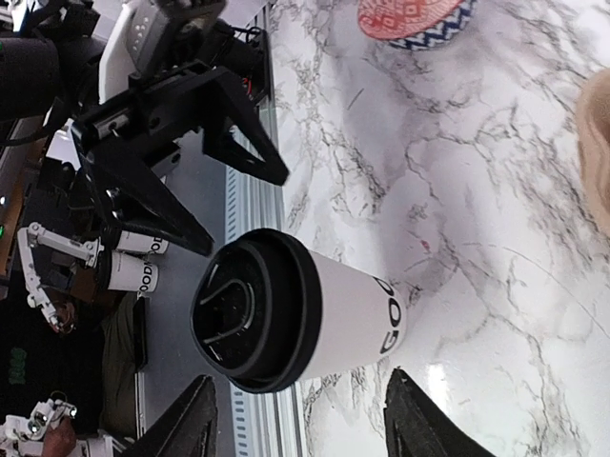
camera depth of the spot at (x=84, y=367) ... 81.1 cm.
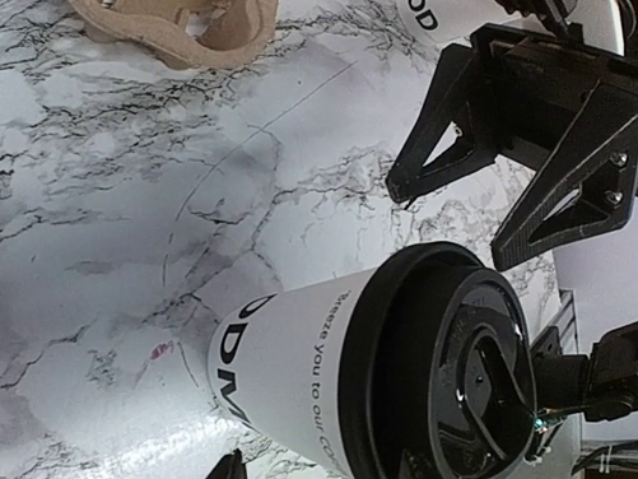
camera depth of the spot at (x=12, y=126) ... 14.3 cm.
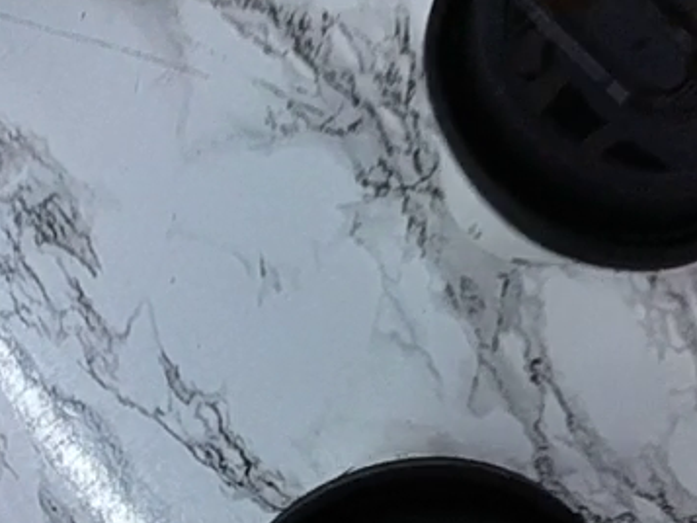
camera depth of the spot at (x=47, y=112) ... 25.6 cm.
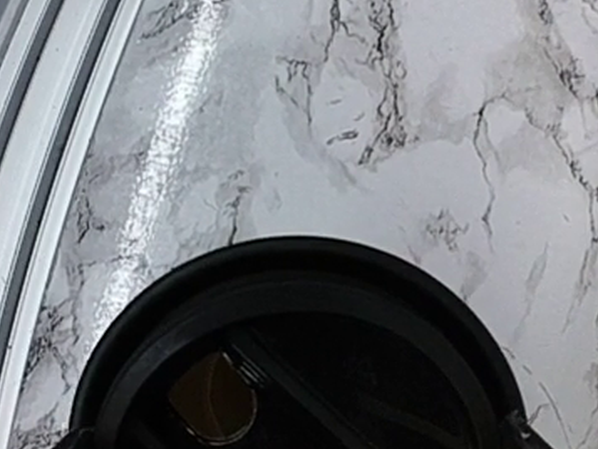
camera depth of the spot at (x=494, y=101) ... 22.7 cm.
